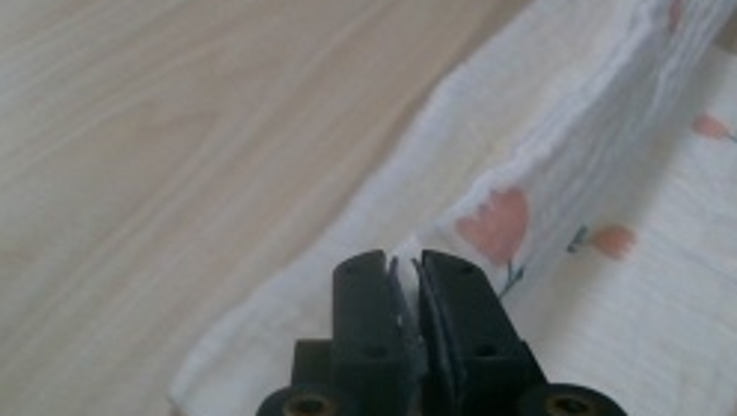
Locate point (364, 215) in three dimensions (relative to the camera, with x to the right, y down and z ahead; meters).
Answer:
(-0.002, 0.003, 0.210)

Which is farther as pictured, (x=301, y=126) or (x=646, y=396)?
(x=301, y=126)

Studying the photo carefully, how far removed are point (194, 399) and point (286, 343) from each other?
2.9 cm

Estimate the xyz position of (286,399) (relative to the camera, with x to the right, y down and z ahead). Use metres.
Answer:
(-0.009, 0.022, 0.071)

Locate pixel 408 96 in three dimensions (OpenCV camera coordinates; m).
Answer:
(0.015, -0.043, 0.260)

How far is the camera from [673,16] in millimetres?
243

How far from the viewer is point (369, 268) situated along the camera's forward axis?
0.108 meters

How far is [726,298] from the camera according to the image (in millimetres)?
219

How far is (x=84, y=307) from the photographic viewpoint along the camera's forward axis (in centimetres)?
17.7

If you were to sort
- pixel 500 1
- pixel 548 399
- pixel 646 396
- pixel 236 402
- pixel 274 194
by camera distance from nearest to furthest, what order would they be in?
pixel 548 399
pixel 236 402
pixel 646 396
pixel 274 194
pixel 500 1

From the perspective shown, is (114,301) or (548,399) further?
(114,301)

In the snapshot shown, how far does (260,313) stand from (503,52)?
159mm

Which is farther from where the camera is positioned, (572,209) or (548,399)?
(572,209)

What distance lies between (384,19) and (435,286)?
216mm

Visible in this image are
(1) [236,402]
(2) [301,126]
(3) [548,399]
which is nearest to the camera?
(3) [548,399]

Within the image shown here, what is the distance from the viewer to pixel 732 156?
0.882ft

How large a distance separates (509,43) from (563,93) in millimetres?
33

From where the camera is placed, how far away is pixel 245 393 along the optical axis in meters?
0.164

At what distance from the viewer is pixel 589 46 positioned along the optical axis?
0.945 ft

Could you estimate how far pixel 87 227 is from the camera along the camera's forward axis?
194 millimetres

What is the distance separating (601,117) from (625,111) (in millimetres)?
13

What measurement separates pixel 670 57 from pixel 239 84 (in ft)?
0.515

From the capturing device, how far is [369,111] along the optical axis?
250mm
